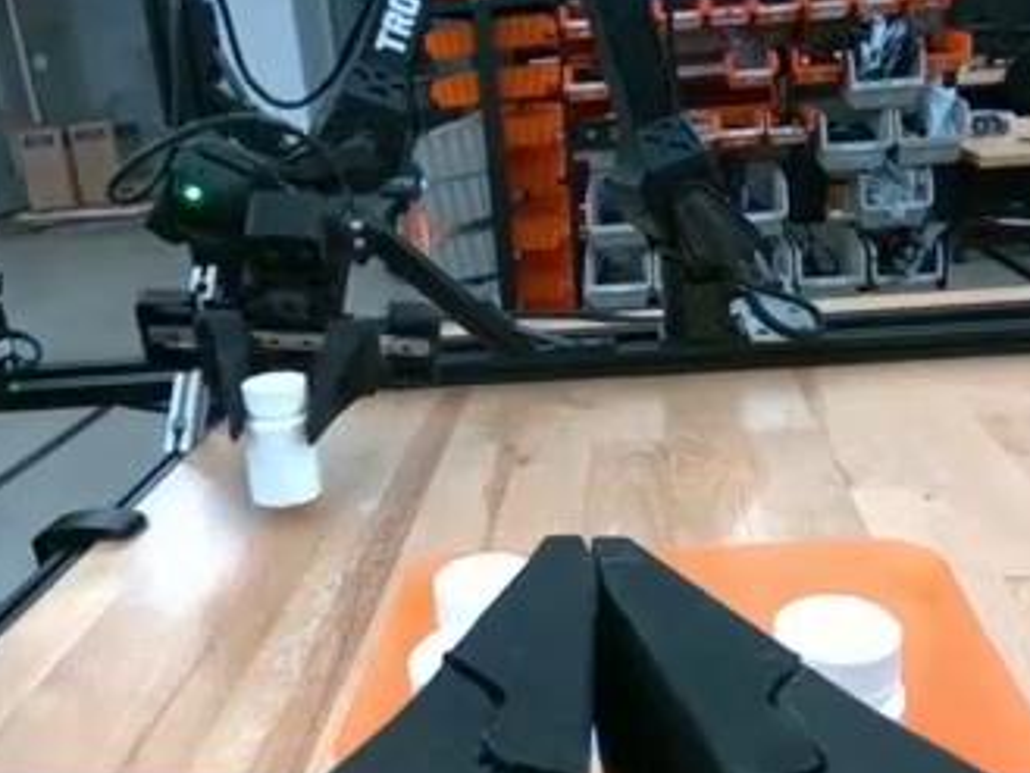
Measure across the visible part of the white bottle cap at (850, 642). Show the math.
Real span ≈ 3.9 cm
Edges: (785, 605), (900, 670)
Apparent span = √((900 − 785)² + (670 − 605)²) = 132 px
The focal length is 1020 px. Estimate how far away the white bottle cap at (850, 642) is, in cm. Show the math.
Distance = focal length × real span ÷ apparent span = 1020 × 3.9 ÷ 132 = 30.1 cm
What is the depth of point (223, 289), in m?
0.625
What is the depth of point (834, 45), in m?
2.266
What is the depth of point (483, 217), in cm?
261.1
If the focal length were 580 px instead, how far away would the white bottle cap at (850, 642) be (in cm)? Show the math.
Distance = focal length × real span ÷ apparent span = 580 × 3.9 ÷ 132 = 17.1 cm
